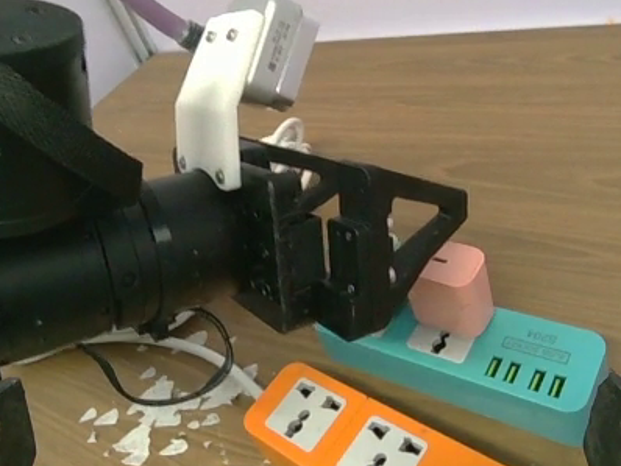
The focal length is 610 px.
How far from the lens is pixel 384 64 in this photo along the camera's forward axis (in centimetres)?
64.6

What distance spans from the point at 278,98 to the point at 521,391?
0.18 metres

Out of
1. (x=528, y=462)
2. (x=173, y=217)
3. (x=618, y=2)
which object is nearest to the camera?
(x=173, y=217)

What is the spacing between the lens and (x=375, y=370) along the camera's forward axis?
1.188ft

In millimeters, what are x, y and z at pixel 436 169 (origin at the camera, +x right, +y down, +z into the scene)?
(101, -52, 489)

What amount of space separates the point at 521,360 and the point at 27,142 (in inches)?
9.75

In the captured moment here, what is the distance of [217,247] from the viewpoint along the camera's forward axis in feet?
0.78

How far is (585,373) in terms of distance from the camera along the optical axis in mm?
292

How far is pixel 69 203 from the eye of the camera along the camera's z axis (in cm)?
19.2

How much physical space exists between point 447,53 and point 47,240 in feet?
1.68

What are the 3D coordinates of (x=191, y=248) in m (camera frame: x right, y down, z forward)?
(-0.045, 0.006, 0.229)

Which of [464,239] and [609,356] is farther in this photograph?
[464,239]

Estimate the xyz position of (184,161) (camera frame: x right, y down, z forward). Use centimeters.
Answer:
(-5.3, -3.1, 25.9)

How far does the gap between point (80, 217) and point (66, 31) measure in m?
0.06

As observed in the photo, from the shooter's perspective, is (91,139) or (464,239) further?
(464,239)

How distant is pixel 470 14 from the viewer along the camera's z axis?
2.139 ft

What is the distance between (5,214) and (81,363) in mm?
303

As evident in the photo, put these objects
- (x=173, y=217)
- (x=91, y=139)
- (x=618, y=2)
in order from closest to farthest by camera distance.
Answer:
(x=91, y=139) → (x=173, y=217) → (x=618, y=2)

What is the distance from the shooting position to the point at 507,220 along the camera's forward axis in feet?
1.39

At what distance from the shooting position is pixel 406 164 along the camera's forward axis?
50.7 cm

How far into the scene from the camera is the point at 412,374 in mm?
341

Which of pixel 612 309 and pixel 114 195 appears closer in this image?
pixel 114 195

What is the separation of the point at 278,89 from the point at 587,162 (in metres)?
0.29
